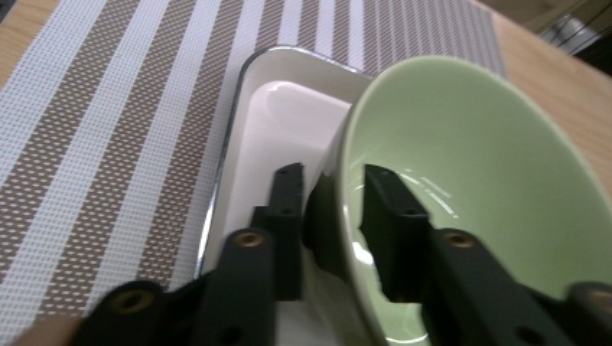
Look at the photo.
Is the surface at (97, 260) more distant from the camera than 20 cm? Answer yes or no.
No
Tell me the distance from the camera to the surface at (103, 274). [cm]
Estimated at 10.1 cm.
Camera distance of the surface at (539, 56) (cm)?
31.7 cm, roughly.
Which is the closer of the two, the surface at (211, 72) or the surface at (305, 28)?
The surface at (211, 72) is nearer.
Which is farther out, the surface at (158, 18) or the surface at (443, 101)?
The surface at (158, 18), it's more distant.
